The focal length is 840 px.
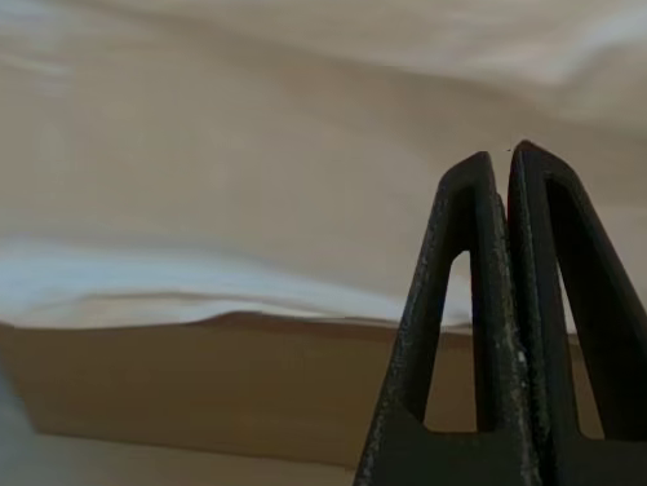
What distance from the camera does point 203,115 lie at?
0.555 m

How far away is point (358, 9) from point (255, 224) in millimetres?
203

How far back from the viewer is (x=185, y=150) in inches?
22.67

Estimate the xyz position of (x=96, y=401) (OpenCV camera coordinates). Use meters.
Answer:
(-0.222, 0.157, 0.876)

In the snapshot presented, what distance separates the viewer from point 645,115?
1.358 ft

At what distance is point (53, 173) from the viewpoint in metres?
0.622

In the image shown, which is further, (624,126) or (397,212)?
(397,212)

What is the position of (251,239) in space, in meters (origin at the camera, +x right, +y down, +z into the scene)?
(-0.049, -0.003, 0.604)

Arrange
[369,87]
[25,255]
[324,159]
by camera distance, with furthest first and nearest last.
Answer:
[25,255], [324,159], [369,87]

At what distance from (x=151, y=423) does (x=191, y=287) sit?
0.317m

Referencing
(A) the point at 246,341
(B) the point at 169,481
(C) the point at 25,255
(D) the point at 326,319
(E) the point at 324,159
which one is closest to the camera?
(E) the point at 324,159

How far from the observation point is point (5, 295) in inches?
26.12

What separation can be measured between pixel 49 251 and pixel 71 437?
1.166 ft

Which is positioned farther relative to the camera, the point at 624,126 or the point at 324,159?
the point at 324,159

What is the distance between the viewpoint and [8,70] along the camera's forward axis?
57.9cm

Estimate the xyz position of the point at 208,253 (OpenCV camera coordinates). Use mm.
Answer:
(-80, 7, 621)

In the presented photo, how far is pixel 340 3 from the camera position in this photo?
43.7cm

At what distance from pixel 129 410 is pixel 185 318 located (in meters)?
0.292

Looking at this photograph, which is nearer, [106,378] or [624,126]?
[624,126]

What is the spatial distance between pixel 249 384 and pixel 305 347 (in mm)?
98

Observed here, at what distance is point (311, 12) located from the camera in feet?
1.467

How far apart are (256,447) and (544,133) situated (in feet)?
1.724

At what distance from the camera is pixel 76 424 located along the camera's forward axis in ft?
3.030
